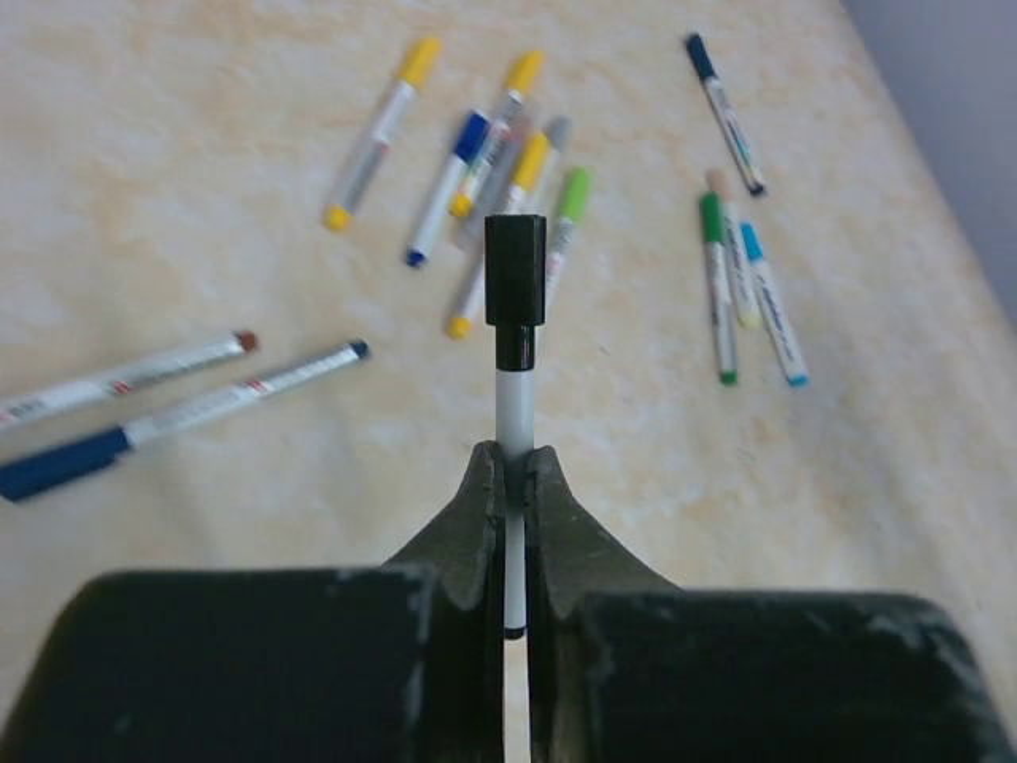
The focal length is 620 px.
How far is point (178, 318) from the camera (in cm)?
25.3
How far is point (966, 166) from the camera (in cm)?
65.6
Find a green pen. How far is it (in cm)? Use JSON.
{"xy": [711, 213], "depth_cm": 42.9}
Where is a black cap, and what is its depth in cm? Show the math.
Position in the image: (514, 237)
Edges: (515, 216), (515, 369)
Size in the image = 369 − 216 = 153 px
True size ≈ 3.2 cm
Distance = focal length × true size ÷ size in the image = 620 × 3.2 ÷ 153 = 13.0 cm
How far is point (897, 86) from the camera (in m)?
0.683
